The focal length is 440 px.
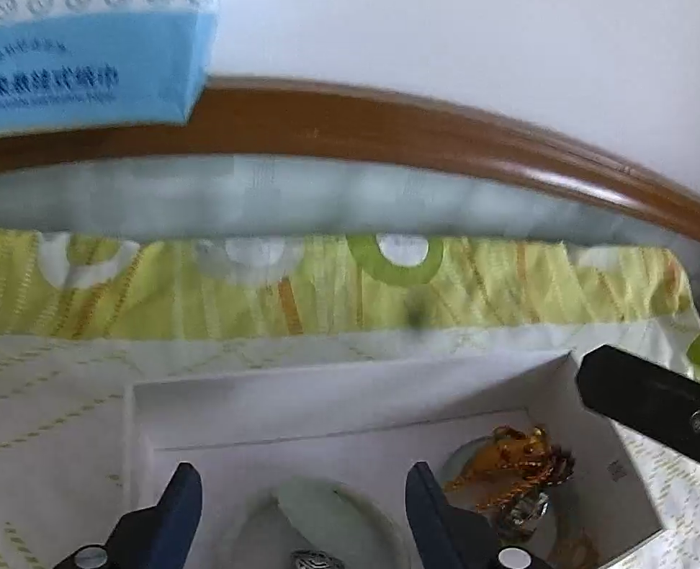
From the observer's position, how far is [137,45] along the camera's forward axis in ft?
0.46

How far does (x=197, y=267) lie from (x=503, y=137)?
20.2 cm

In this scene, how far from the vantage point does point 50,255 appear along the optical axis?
21.4cm

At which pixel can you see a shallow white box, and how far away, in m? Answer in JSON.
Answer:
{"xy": [340, 379], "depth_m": 0.151}

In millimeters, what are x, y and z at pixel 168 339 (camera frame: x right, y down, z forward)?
(-87, 25, 199)

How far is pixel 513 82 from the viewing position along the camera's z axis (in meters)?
0.27

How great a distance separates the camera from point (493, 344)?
24.7 centimetres

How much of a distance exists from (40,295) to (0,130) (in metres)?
0.10

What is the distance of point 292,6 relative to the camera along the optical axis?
0.21m

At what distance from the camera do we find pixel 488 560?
0.07 meters

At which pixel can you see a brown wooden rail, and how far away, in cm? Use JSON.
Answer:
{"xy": [448, 119], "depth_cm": 24.6}

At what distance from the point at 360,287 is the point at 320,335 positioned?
44 millimetres

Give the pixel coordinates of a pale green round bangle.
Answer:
(379, 552)

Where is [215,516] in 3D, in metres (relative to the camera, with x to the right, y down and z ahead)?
(-0.048, 0.083, 0.138)

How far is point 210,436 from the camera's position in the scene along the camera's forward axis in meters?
0.15

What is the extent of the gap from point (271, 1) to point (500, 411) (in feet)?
0.81

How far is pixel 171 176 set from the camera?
9.83 inches

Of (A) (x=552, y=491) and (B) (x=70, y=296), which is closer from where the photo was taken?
(A) (x=552, y=491)

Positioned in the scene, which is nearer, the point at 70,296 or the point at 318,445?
the point at 318,445

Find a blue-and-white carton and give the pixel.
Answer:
(52,8)

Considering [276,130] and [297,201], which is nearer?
[276,130]
